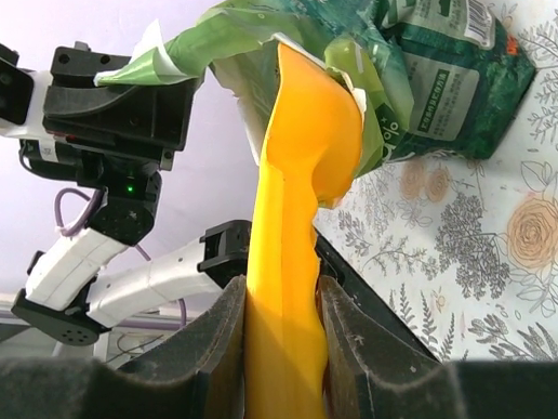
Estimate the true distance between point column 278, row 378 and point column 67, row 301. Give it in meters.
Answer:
Approximately 0.534 meters
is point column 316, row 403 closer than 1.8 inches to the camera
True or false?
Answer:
False
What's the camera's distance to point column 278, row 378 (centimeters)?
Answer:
Approximately 10.4 centimeters
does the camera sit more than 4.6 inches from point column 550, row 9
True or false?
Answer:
True
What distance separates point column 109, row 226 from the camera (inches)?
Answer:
Approximately 18.1 inches
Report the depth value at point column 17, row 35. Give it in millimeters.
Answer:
Approximately 730 millimeters
